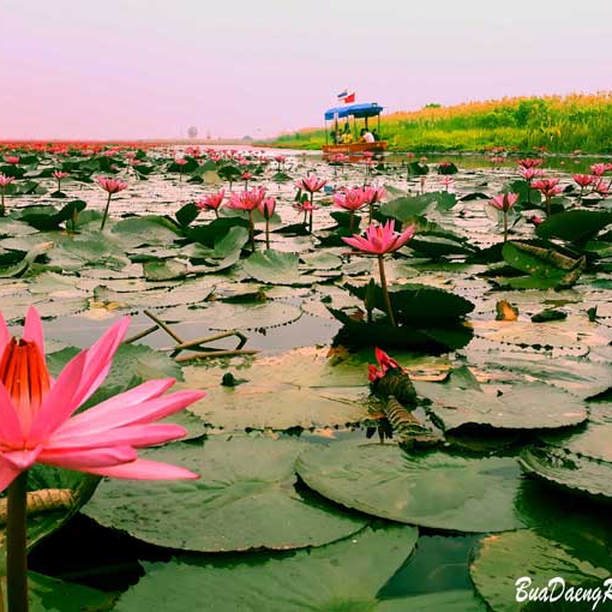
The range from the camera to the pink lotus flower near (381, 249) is 167 cm.
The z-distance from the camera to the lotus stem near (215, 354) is 166 cm.
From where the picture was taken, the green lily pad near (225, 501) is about 116 cm away.
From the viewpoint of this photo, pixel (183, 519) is 112 cm away.
